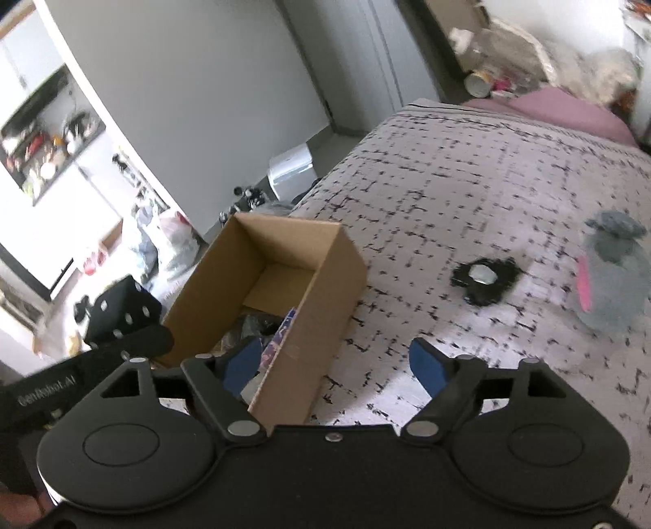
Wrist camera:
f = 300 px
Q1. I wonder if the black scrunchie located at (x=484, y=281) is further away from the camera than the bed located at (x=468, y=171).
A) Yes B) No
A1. B) No

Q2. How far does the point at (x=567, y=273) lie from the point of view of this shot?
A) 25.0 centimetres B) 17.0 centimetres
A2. A) 25.0 centimetres

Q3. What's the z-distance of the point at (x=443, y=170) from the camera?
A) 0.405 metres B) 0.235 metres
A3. A) 0.405 metres

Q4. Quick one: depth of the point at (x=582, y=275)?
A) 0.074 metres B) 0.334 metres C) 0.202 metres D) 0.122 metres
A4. C) 0.202 metres

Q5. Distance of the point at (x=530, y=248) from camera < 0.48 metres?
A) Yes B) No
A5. A) Yes

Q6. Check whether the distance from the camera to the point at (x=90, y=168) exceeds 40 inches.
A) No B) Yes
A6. B) Yes

